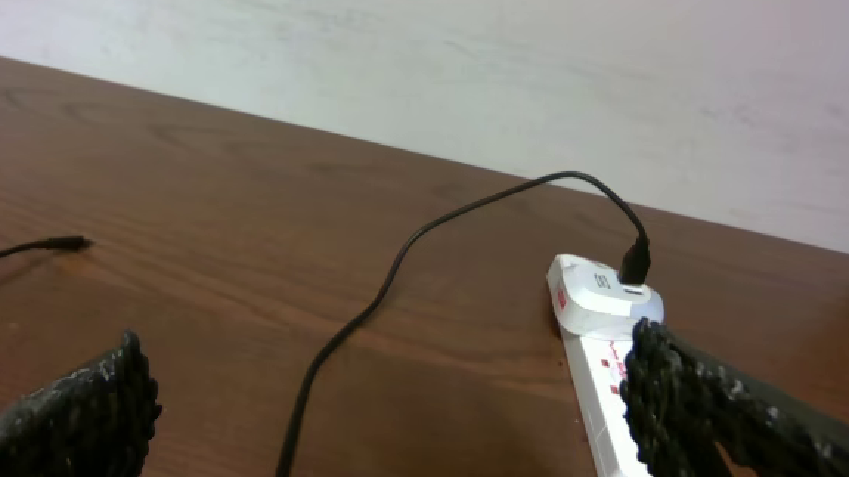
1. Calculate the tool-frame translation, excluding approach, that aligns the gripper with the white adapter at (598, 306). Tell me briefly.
Go 14.5 cm to the right and 12.1 cm down.
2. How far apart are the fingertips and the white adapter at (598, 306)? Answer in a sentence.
The Euclidean distance from the gripper fingertips to the white adapter at (598, 306) is 27.0 cm.
